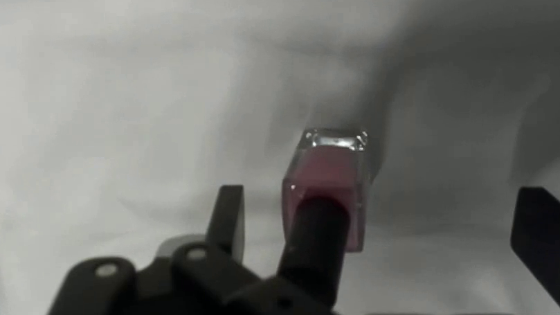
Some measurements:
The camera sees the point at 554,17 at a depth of 161 millimeters.
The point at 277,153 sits 205 millimeters from the camera.
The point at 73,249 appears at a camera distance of 250 millimeters.
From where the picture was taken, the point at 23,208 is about 247 millimeters away.
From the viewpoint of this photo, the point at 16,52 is 212 millimeters away.
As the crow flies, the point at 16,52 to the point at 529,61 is 199 millimeters.
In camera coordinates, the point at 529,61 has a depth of 169 millimeters.
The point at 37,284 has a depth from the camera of 264 millimeters.
